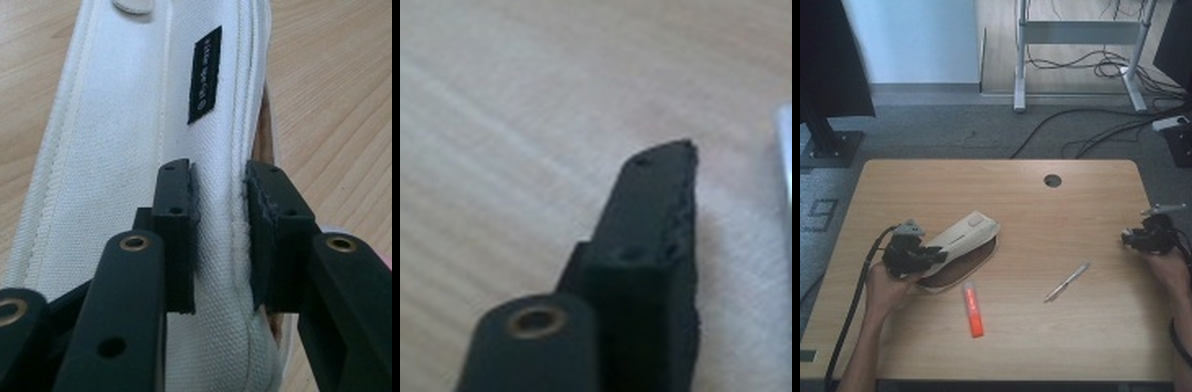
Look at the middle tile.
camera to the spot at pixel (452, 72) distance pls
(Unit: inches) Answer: 5.3
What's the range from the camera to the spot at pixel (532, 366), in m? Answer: 0.065
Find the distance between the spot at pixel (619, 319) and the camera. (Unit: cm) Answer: 7.4
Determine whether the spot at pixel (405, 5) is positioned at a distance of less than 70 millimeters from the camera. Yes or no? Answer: No
